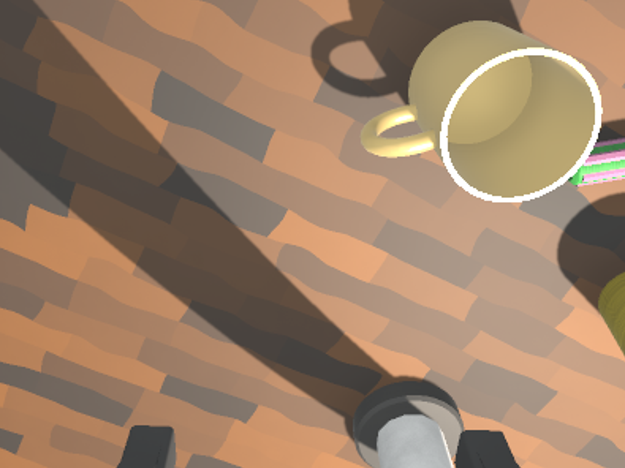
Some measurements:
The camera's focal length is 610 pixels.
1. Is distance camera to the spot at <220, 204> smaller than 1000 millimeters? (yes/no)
yes
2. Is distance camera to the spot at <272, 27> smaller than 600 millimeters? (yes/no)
yes
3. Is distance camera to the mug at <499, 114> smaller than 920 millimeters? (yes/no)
yes
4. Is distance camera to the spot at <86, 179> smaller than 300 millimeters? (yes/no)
no
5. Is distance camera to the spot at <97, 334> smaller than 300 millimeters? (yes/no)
no
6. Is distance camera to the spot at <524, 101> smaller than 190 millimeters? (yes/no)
no
